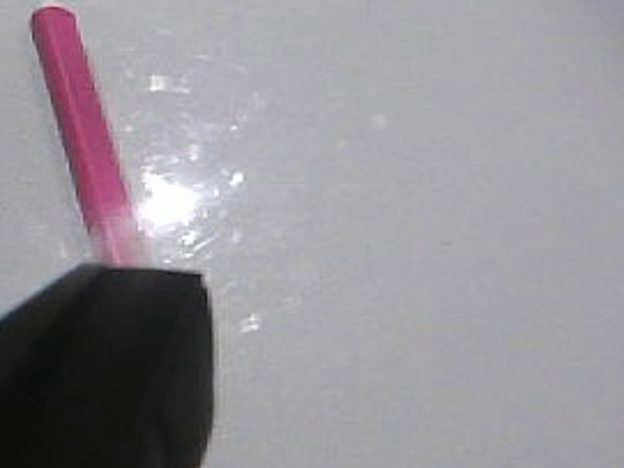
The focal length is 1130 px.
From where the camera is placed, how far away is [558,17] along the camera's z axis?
413 mm

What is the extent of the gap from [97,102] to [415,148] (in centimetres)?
11.2

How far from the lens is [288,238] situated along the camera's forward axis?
38.5 centimetres

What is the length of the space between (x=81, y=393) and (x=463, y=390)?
266mm

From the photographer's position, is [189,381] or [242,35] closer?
[189,381]

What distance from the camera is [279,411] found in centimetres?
35.9

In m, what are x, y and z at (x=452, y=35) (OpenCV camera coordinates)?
(0.052, -0.073, 0.415)

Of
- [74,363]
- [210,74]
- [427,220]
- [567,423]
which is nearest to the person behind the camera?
[74,363]

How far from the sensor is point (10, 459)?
92 mm

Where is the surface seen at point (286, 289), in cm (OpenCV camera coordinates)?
(-0.8, 1.8, 37.7)

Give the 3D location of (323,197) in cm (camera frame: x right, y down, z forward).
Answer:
(0.4, -1.3, 39.1)

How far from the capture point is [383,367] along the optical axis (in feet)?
1.18

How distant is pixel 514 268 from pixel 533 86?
72 mm

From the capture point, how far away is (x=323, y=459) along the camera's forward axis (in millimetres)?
351

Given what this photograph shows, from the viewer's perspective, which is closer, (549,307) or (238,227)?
(549,307)

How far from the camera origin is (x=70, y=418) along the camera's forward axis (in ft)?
0.32

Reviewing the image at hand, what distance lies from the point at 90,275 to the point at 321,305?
259 mm

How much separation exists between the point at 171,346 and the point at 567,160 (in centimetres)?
29.9

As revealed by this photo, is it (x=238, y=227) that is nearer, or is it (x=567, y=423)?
(x=567, y=423)

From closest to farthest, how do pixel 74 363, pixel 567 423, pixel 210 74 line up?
pixel 74 363, pixel 567 423, pixel 210 74

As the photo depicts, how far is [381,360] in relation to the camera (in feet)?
1.19

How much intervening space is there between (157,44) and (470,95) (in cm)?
11.9

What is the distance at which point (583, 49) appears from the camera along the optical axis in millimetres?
405
